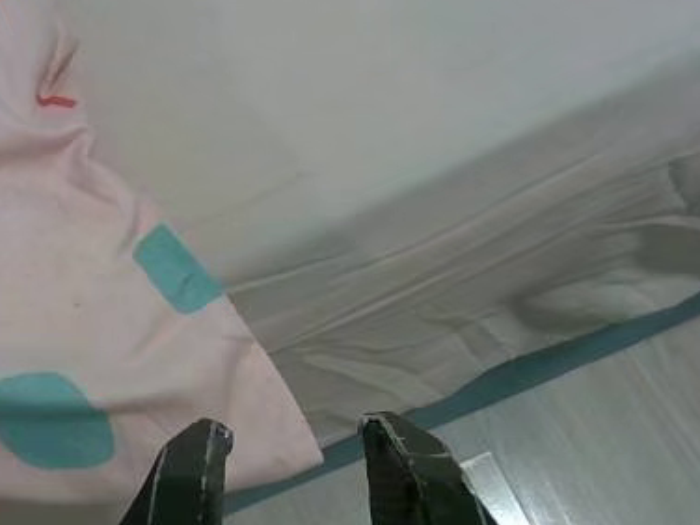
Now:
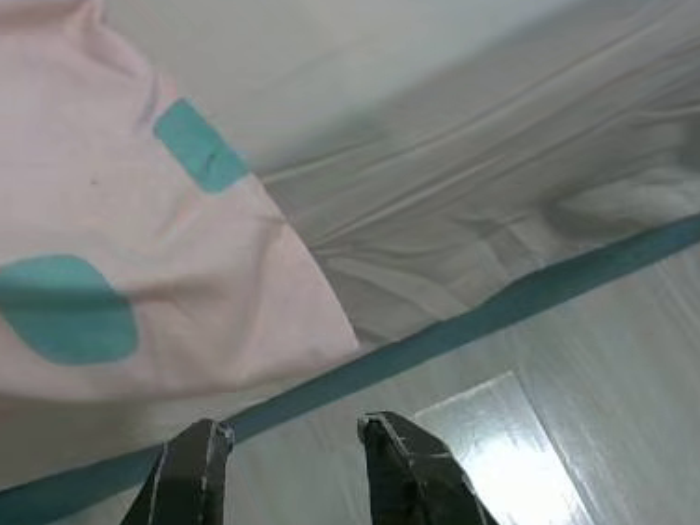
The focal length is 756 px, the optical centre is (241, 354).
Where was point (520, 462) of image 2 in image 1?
out of view
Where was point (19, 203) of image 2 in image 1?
[7, 324]
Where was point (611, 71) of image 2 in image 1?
[564, 192]
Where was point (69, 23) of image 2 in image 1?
[60, 157]
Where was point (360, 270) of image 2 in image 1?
[334, 365]
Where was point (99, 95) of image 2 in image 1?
[85, 223]
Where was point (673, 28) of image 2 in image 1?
[618, 156]
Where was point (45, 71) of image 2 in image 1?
[36, 201]
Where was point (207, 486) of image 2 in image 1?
on the gripper
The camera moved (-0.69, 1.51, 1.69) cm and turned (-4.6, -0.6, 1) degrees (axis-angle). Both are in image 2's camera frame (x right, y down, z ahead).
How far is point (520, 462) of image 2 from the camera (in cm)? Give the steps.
In image 1: out of view, so can't triangulate
Depth by eye: about 66.6 cm
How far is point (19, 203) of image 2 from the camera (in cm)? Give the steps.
In image 1: (7, 324)
Lens distortion: small
Corrected for the turn = (7, 324) rotated by (4.6, 0.6, -1) degrees = (13, 267)
Disparity in y = 267 - 203 = 64 px
Pixels from centre = 267 - 354 = -87 px
Depth = (focal length * move down - pixels from centre * move ahead) / disparity = (756 * 1.51 - (-87) * 1.69) / 64 = (1141.56 - (-147.03)) / 64 = 1288.59 / 64 = 20.1 cm
